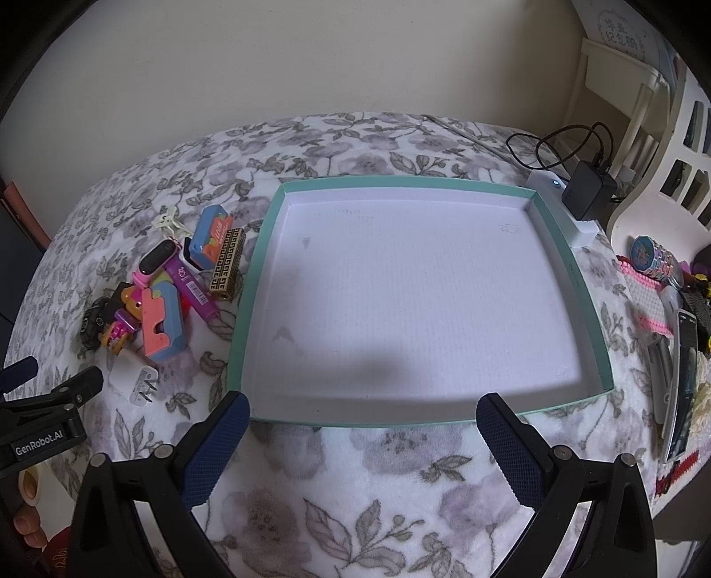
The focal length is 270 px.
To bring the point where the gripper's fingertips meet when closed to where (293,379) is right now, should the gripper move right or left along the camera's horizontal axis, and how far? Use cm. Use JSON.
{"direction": "left", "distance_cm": 5.0}

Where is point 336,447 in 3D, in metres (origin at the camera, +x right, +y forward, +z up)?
(-0.017, 0.171, -0.092)

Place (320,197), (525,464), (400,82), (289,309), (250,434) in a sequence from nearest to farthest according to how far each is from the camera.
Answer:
(525,464), (250,434), (289,309), (320,197), (400,82)

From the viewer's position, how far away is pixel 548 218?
0.23 meters

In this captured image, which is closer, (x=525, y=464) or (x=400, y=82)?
(x=525, y=464)

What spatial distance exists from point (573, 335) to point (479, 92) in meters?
0.47

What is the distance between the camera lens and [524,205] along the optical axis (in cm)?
26.3

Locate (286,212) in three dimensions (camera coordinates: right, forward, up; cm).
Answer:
(-8.0, 27.4, 10.9)

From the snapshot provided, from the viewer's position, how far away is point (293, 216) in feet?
0.90

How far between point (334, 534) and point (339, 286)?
7.60 inches

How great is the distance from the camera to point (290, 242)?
255mm

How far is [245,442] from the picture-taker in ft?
0.57

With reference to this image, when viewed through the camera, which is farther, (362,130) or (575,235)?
(362,130)

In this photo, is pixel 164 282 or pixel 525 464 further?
pixel 164 282

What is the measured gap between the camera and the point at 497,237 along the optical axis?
0.25 m

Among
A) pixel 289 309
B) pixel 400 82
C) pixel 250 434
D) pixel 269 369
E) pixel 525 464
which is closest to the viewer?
pixel 525 464

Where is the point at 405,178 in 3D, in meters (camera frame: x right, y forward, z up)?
(0.046, 0.254, 0.139)

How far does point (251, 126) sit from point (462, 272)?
1.624 feet

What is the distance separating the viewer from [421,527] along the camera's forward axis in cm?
13.9

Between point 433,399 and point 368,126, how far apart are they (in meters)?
0.42

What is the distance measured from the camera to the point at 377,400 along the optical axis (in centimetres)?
18.4

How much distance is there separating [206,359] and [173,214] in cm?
17.5

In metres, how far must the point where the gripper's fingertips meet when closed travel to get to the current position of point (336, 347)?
0.08

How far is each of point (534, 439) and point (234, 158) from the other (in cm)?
49.0

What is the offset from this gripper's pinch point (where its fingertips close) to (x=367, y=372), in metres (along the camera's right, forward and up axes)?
(0.004, 0.064, -0.006)

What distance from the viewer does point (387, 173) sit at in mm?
304

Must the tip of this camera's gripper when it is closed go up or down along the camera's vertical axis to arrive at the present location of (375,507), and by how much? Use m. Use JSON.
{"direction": "down", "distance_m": 0.093}
